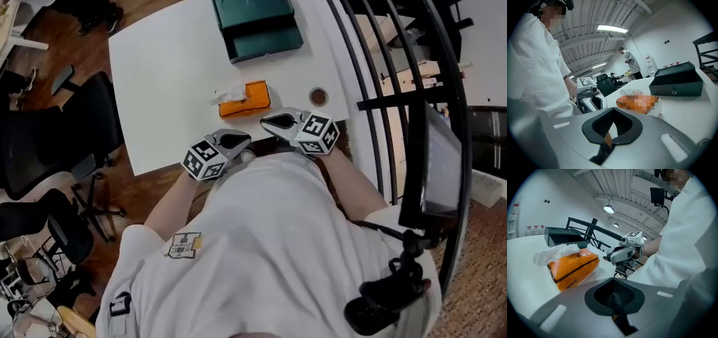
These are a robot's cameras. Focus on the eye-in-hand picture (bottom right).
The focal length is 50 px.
Input: what depth is the spot at (636, 254) at
Use mm. Return JSON.
Output: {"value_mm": 173}
Input: what depth is the spot at (636, 248) at
Use mm. Return JSON.
Output: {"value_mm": 164}
Input: what depth is the spot at (635, 241) at
Use mm. Return JSON.
Output: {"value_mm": 169}
Input: what depth is the spot at (635, 241) at
Use mm. Return JSON.
Output: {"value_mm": 168}
Input: what depth is the spot at (613, 258) at
Use mm. Return JSON.
Output: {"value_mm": 124}
